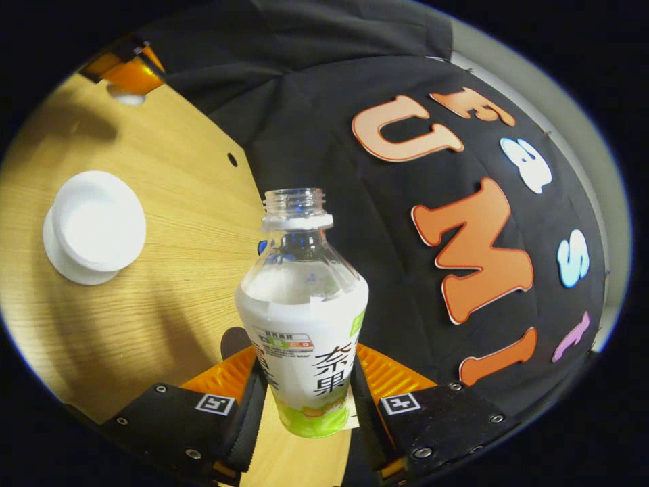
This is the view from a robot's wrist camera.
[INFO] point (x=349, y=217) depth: 23.1 in
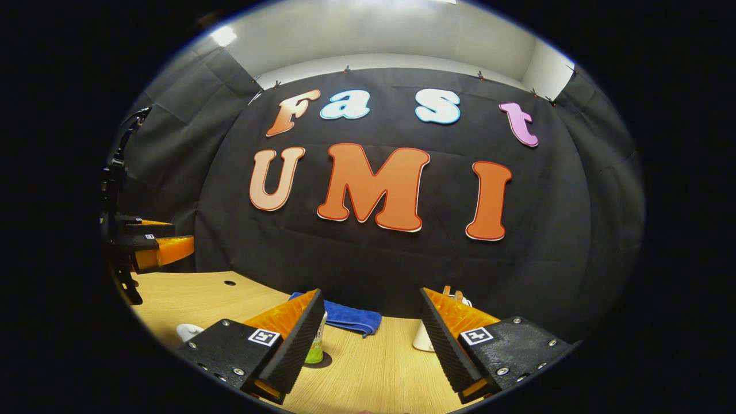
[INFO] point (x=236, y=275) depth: 26.4 in
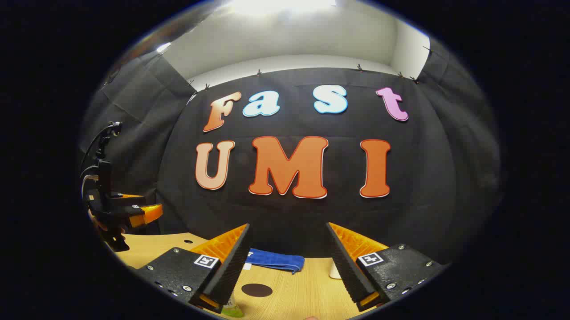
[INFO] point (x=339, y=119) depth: 26.6 in
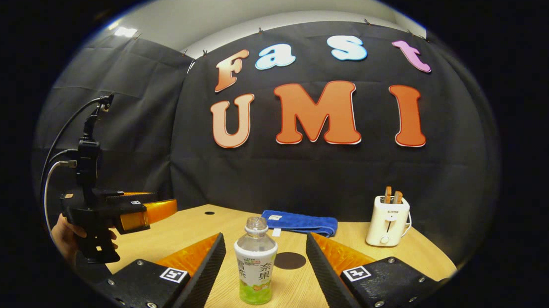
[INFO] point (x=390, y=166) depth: 20.8 in
